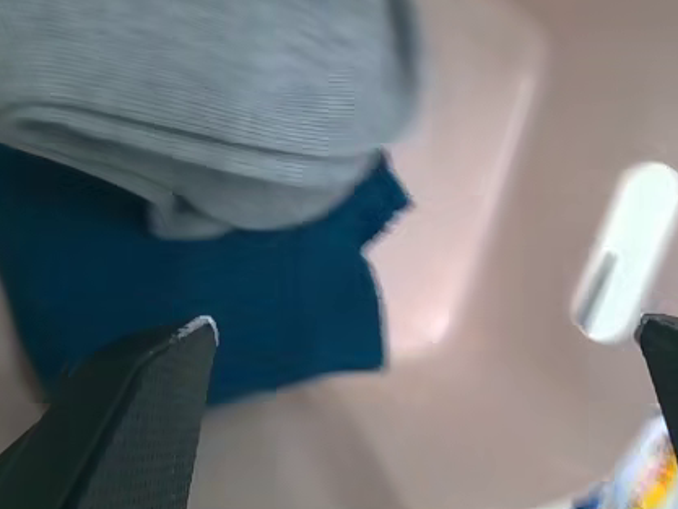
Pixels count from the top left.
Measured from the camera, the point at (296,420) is 21.8 cm away.
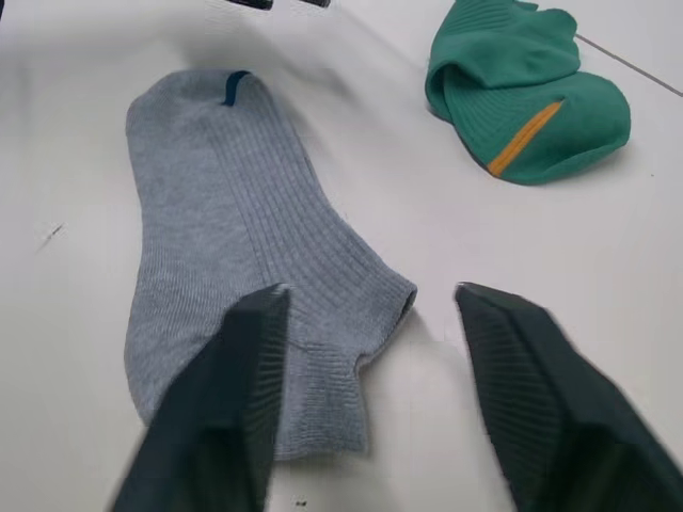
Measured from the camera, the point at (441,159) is 20.6 cm away.
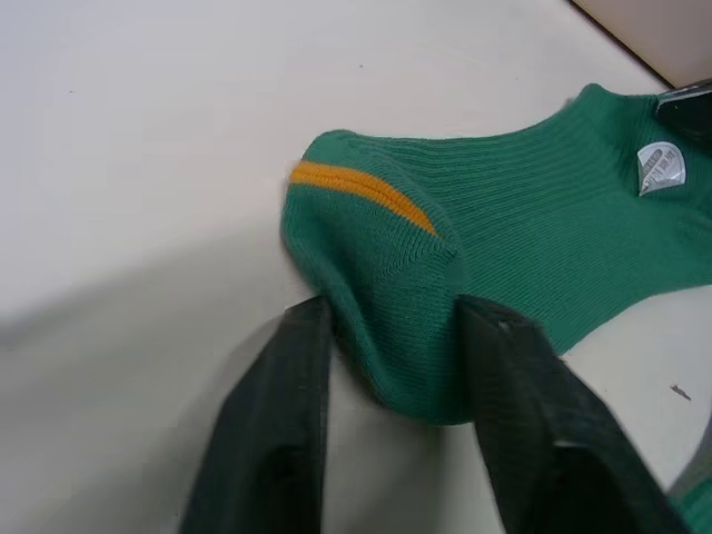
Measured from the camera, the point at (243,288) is 10.2 cm away.
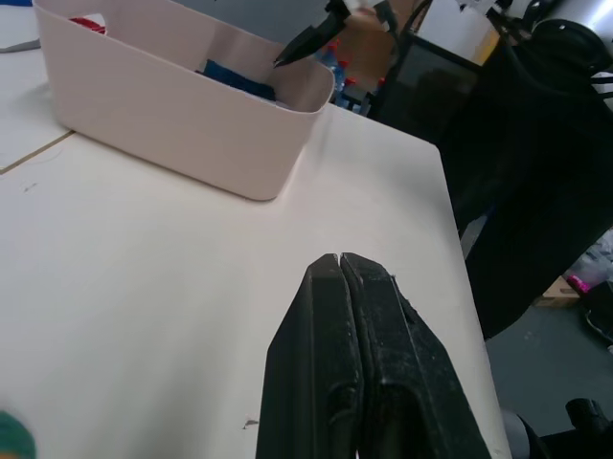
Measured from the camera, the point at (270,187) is 35.7 cm away.
